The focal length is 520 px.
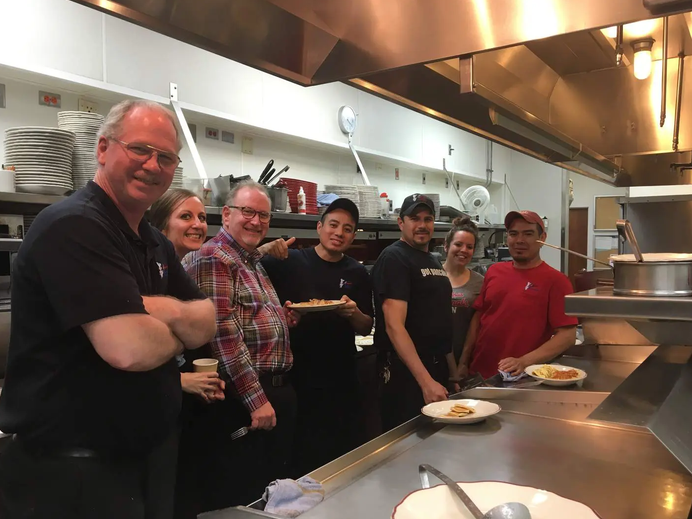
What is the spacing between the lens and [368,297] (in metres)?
2.82

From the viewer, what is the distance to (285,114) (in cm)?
433

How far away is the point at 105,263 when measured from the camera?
1.19 metres

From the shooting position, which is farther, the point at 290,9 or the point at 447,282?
the point at 447,282

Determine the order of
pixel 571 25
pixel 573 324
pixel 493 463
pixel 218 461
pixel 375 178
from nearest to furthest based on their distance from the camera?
pixel 571 25
pixel 493 463
pixel 218 461
pixel 573 324
pixel 375 178

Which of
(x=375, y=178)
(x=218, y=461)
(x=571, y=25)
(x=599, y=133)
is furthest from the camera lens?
(x=375, y=178)

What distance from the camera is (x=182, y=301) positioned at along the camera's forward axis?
1508 mm

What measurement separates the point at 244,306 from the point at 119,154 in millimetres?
943

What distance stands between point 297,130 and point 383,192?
1644mm

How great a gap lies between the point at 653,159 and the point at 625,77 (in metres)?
1.14

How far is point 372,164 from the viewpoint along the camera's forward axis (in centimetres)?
576

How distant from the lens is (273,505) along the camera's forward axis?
108 centimetres

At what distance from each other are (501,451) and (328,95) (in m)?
4.03

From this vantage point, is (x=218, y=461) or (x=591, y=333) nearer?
(x=218, y=461)

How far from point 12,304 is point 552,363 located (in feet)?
6.93

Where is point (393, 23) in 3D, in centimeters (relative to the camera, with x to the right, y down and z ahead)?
(12, -58, 130)

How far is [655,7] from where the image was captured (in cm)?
96

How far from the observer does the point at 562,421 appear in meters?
1.64

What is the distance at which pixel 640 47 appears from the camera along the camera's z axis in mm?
2227

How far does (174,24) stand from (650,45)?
205 cm

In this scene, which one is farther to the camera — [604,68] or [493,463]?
[604,68]

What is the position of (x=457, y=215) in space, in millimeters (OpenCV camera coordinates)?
(1164, -465, 5490)

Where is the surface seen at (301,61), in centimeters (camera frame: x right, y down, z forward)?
(-12, -53, 140)
